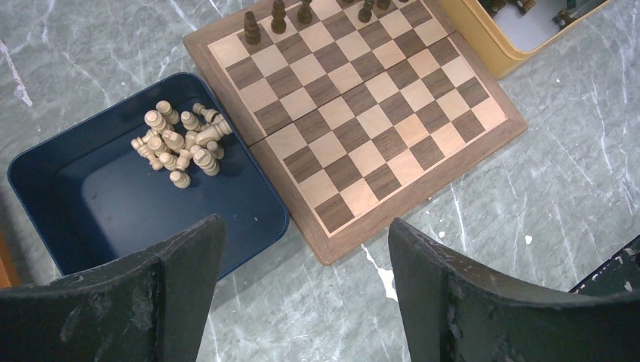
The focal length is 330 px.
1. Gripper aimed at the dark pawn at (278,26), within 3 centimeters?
No.
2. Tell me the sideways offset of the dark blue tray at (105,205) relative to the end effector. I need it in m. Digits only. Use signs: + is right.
-0.213
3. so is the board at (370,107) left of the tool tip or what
No.
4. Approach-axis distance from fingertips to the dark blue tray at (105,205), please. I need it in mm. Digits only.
108
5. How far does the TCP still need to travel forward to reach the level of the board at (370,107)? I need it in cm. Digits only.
21.0
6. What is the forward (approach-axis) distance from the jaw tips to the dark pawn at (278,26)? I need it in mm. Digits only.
274
